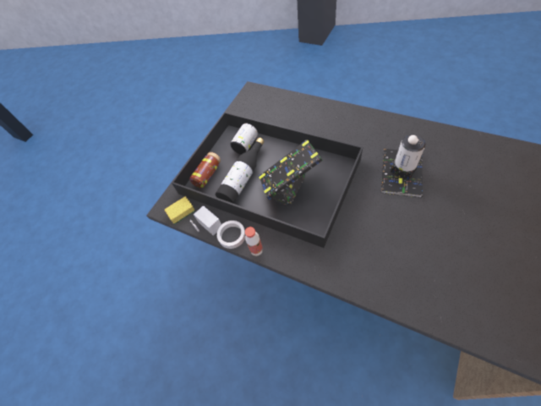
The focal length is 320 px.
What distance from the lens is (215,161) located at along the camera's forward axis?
4.110 ft

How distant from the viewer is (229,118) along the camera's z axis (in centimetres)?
138.2

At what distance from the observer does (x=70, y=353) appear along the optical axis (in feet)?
5.36

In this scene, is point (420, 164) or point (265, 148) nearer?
point (420, 164)

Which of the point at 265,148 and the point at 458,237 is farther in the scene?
the point at 265,148

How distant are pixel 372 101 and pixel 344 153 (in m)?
1.34

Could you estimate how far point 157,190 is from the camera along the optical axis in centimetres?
214.4

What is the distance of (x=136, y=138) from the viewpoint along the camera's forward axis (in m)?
2.45

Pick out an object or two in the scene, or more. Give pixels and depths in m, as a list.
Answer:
- bottle [254,241]: 0.990 m
- book [398,182]: 1.147 m
- block [208,220]: 1.101 m

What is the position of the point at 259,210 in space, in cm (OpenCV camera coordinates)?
(-3.8, 2.6, 116.5)

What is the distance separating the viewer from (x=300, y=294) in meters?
1.66

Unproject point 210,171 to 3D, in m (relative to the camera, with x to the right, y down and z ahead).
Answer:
(-0.233, -0.122, 1.236)

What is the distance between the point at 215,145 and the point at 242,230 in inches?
17.89

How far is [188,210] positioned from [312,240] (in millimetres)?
465

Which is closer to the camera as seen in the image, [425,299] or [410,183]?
[425,299]

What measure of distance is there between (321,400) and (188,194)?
105.9 cm

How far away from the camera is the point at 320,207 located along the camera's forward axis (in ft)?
3.74

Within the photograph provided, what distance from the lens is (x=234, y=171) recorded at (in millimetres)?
1179
